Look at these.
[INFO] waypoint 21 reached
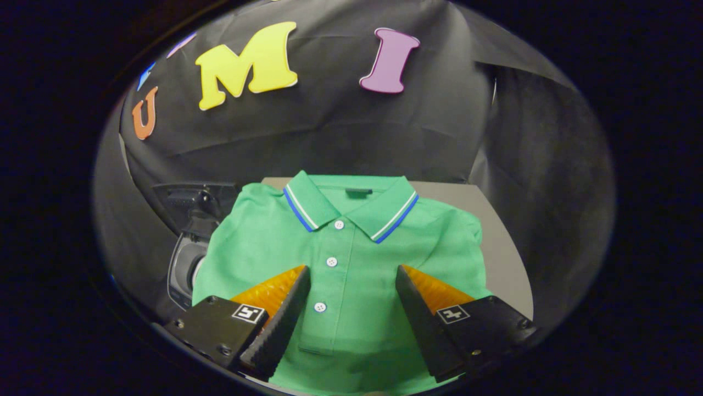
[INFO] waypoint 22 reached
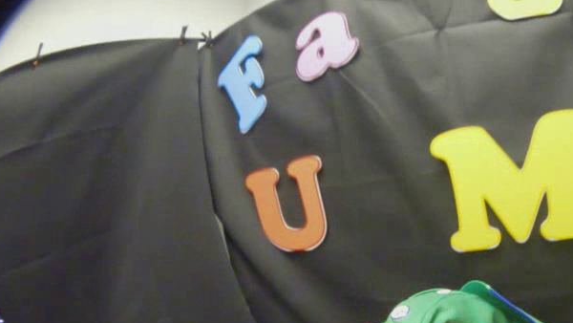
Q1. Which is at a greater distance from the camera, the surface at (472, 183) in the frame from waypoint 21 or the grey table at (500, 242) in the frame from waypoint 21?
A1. The surface at (472, 183) in the frame from waypoint 21

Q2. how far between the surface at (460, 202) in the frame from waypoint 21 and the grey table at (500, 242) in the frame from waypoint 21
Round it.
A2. Around 8 cm

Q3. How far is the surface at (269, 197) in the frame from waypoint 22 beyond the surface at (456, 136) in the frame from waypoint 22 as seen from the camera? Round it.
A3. Around 36 cm

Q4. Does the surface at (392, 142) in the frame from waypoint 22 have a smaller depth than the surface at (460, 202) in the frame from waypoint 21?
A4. No

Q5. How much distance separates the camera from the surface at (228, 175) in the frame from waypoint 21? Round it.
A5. Around 57 cm

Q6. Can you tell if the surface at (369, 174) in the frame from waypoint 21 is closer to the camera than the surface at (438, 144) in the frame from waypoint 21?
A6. No

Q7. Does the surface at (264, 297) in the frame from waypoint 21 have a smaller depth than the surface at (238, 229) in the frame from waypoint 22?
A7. Yes

